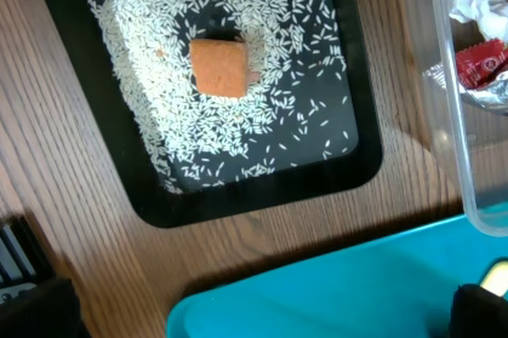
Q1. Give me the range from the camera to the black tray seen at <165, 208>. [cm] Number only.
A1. 31.6

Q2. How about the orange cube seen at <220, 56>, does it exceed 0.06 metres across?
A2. no

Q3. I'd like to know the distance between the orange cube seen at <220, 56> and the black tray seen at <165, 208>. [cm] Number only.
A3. 13.0

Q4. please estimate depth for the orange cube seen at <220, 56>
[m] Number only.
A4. 0.264

